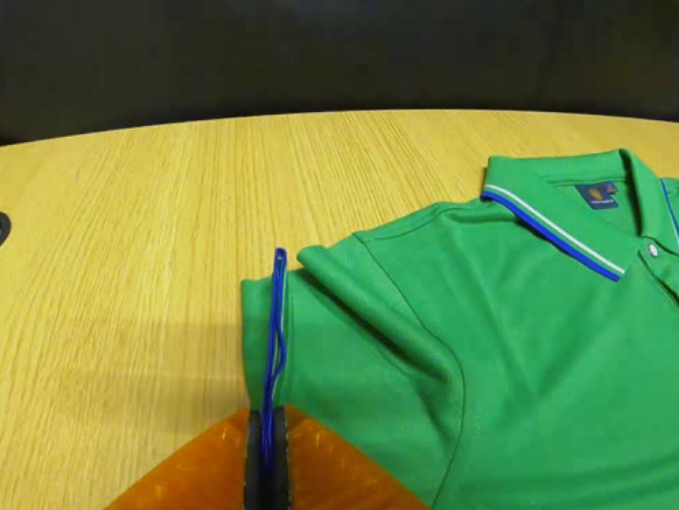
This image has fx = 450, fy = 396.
farthest of the green polo shirt at (578, 379) and the spot at pixel (611, 152)	the spot at pixel (611, 152)
distance the wooden table at (47, 324) to the spot at pixel (204, 219)	107mm
range the green polo shirt at (578, 379) to the spot at pixel (230, 211)	200mm
shallower of the spot at pixel (230, 211) and the spot at pixel (301, 332)	the spot at pixel (301, 332)
camera distance difference the spot at pixel (474, 352) vs the spot at pixel (392, 442)	28mm
camera distance the spot at pixel (601, 198) minus the wooden table at (47, 324)	100mm
the spot at pixel (204, 219) z distance from camera	231mm
